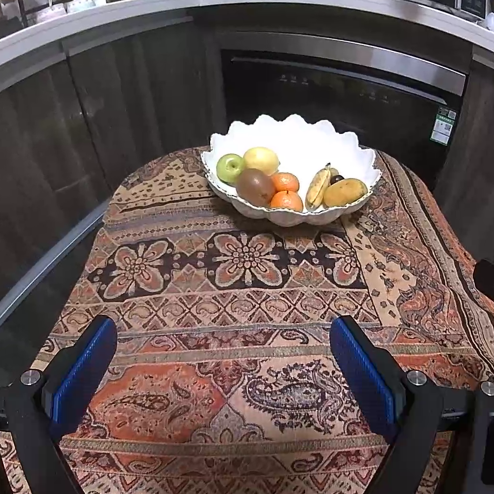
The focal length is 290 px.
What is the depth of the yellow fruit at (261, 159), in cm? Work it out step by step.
True span ≈ 6.0 cm
Edge pixels: (244, 153), (278, 165)
Span in the image = sqrt((278 - 244)^2 + (165 - 153)^2) = 36 px
Distance = focal length * true span / span in the image = 290 * 6.0 / 36 = 48.3 cm
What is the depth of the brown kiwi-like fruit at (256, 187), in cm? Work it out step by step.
True span ≈ 5.7 cm
Edge pixels: (236, 178), (272, 195)
Span in the image = sqrt((272 - 236)^2 + (195 - 178)^2) = 40 px
Distance = focal length * true span / span in the image = 290 * 5.7 / 40 = 41.3 cm
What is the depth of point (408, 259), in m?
0.34
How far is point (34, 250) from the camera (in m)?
0.45
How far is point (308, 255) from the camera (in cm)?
37.3
